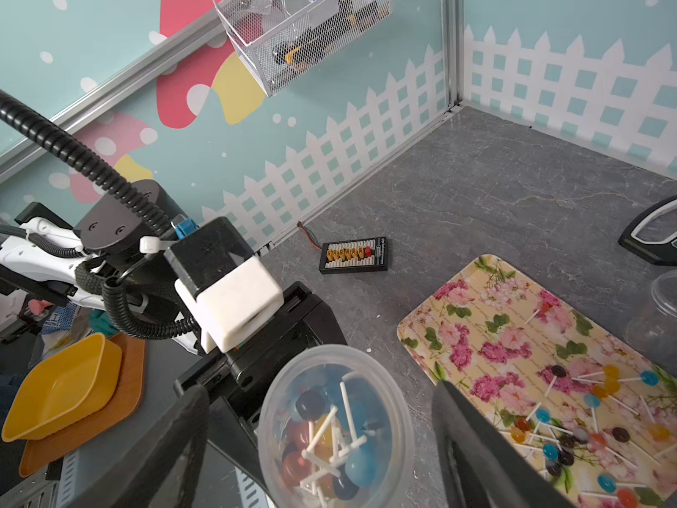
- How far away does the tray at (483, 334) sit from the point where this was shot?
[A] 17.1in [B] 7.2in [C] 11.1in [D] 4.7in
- [A]
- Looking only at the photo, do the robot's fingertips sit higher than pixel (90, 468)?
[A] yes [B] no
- [A]
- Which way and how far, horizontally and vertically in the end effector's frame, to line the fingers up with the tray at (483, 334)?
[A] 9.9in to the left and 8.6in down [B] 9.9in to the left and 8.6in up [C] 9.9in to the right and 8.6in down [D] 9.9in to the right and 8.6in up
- [C]
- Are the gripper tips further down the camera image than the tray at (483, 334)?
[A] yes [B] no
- [A]
